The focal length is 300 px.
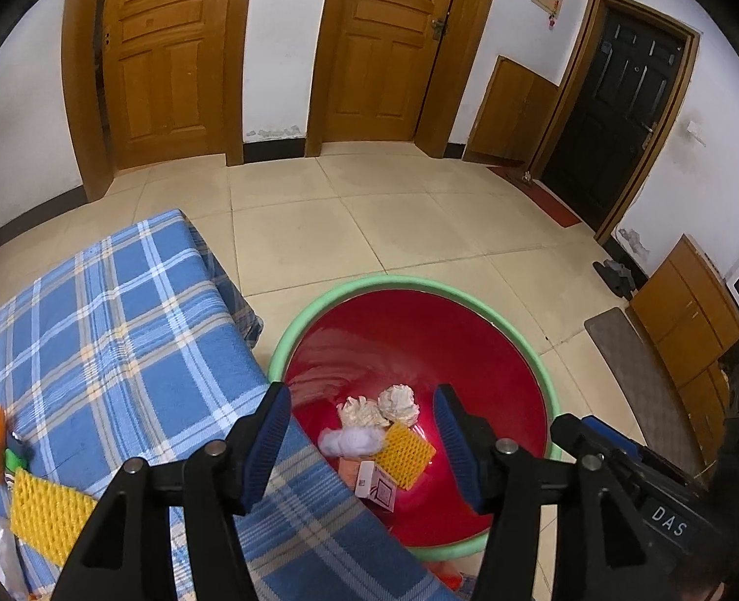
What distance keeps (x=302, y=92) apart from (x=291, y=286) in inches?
43.48

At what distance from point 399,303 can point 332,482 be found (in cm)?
19.1

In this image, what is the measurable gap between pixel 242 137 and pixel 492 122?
1728mm

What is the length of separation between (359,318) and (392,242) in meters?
0.95

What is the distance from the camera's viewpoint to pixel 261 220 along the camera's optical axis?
3.805 ft

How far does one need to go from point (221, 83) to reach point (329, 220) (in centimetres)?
107.1

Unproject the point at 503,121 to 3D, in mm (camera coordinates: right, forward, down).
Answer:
(1023, 1840, -1375)

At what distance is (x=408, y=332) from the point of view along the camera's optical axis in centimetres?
33.6

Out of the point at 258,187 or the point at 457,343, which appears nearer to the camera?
the point at 457,343

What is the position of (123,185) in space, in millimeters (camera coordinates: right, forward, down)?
(-1422, 1217, -689)

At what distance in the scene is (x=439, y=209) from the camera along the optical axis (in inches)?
57.49

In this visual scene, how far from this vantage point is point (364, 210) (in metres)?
1.32

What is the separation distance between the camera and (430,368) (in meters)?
0.38

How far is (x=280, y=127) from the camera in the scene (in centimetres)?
140.0

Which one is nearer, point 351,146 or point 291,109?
point 291,109

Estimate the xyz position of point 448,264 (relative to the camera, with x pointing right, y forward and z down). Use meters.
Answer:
(0.317, 1.180, -0.146)

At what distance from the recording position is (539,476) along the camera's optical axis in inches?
2.50

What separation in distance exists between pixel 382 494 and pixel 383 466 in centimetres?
5.4

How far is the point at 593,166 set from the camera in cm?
176.6

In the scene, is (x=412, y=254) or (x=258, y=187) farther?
(x=258, y=187)

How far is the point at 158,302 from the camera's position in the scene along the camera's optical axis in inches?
7.72

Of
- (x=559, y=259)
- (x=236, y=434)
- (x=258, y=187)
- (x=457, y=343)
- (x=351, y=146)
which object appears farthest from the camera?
(x=351, y=146)

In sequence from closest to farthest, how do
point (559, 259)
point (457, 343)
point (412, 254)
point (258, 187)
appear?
point (457, 343), point (412, 254), point (258, 187), point (559, 259)
